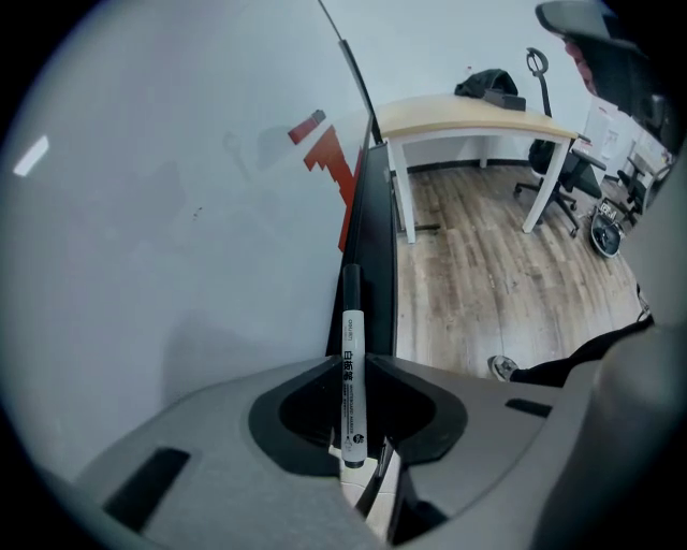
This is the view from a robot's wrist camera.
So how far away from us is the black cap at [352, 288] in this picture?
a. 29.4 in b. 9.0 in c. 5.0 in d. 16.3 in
c
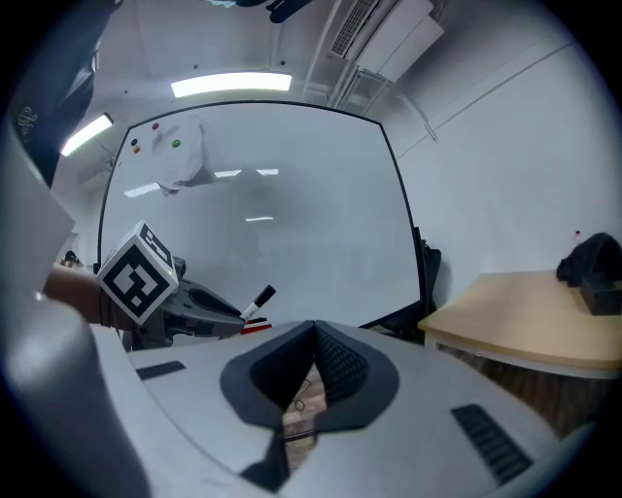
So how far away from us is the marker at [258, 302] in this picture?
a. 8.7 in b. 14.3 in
a
